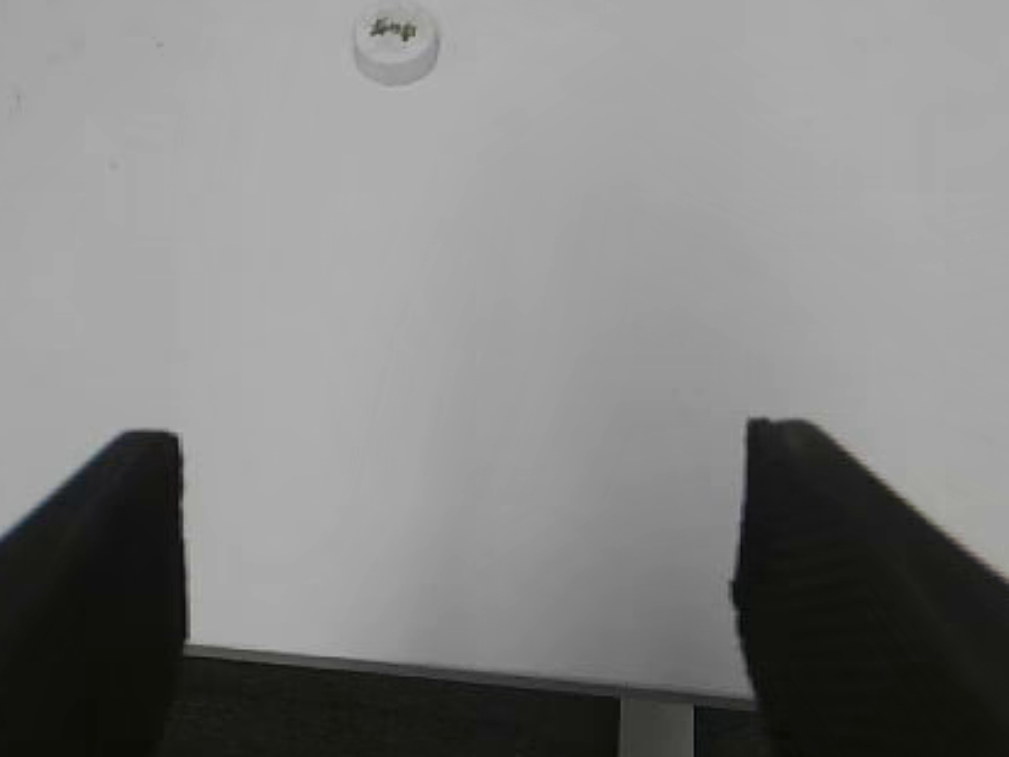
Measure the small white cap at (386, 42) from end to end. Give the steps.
Physical span ~ 2.9 cm
Opposite edges: (355, 42), (438, 42)
Apparent span = 438 - 355 = 83 px
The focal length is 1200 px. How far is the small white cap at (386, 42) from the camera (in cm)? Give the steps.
Depth = focal length * physical span / apparent span = 1200 * 2.9 / 83 = 41.9 cm
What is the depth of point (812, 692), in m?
0.102
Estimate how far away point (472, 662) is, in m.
0.333
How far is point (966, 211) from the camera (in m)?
0.410
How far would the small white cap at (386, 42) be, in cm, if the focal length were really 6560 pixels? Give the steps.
Depth = focal length * physical span / apparent span = 6560 * 2.9 / 83 = 229.2 cm
